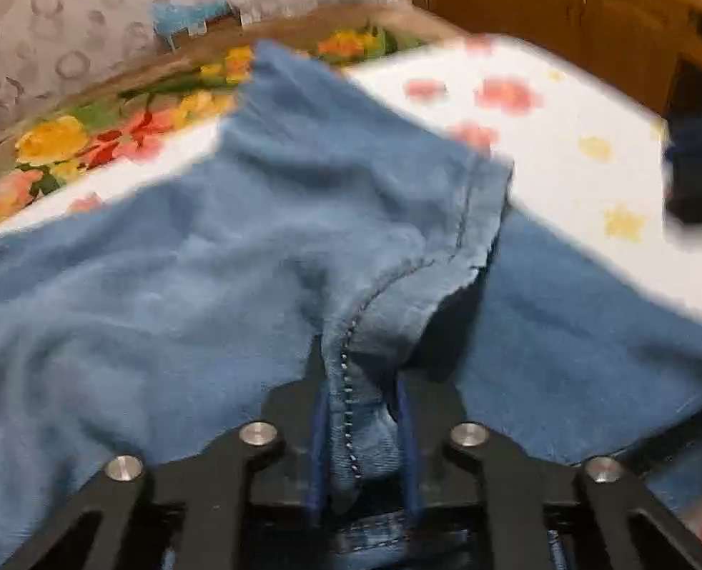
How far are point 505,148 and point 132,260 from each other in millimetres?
227

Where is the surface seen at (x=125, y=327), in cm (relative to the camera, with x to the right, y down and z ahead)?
(-7.6, 1.6, 13.6)

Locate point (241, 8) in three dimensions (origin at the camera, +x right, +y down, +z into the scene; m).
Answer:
(-0.483, -1.174, 1.587)

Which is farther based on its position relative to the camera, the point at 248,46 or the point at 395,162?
the point at 248,46

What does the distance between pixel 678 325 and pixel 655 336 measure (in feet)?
0.042

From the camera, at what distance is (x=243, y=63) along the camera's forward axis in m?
0.993

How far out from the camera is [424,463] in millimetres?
74

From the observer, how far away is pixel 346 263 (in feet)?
0.430

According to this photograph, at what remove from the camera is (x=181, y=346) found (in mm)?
131

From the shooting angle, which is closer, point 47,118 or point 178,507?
point 178,507

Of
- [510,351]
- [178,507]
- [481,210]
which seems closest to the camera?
[178,507]

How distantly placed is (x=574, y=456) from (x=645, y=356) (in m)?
0.047

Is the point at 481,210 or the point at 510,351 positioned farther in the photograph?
the point at 481,210

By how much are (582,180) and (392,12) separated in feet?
4.052

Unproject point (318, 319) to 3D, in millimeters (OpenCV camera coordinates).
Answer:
(-9, 10, 127)

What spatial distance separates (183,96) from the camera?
91.4 centimetres

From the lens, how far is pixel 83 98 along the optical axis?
96.8 cm

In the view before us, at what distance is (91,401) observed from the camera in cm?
11.7

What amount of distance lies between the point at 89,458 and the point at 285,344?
71 mm

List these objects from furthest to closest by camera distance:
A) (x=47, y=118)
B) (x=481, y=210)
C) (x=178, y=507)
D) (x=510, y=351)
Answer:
(x=47, y=118)
(x=481, y=210)
(x=510, y=351)
(x=178, y=507)

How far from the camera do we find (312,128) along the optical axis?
200 mm

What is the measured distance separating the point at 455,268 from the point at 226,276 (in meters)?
0.078

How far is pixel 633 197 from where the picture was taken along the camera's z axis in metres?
0.229
